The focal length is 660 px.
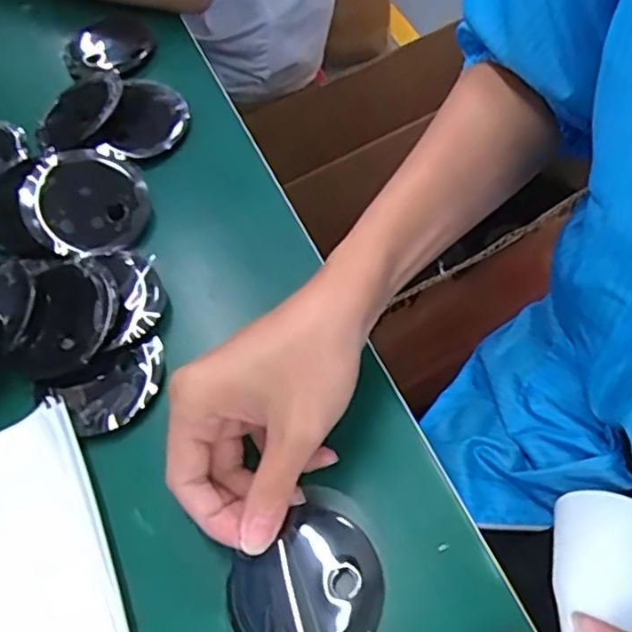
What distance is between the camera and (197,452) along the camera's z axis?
1.070ft

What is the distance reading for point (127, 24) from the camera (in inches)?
24.04

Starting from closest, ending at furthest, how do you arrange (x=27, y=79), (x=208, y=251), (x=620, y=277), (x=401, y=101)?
(x=620, y=277), (x=208, y=251), (x=27, y=79), (x=401, y=101)

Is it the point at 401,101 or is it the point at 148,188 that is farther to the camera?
the point at 401,101

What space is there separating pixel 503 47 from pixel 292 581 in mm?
312

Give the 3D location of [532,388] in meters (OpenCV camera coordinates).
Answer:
(0.163, 0.055, 0.489)

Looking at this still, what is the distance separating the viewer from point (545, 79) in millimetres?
370

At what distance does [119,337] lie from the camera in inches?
16.23

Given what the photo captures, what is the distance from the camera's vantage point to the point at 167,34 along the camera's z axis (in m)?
0.608

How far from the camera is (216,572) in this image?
342 millimetres

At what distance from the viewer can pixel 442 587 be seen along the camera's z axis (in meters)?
0.331

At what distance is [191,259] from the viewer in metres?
0.472

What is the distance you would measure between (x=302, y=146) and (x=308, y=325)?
62.2 centimetres

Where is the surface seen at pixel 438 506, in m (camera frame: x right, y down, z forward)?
(0.065, 0.101, 0.347)

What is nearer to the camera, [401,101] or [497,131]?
[497,131]

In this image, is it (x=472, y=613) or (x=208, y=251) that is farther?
(x=208, y=251)

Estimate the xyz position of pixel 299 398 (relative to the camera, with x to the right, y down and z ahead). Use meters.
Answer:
(-0.008, 0.039, 0.315)

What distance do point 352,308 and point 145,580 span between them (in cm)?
19.1

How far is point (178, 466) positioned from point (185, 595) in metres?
0.079

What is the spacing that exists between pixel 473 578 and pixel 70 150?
0.394 m

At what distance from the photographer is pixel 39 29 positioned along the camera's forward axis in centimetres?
66.2

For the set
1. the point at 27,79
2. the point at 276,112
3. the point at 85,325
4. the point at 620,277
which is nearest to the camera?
the point at 620,277

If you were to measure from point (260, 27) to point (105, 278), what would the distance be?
1.498ft
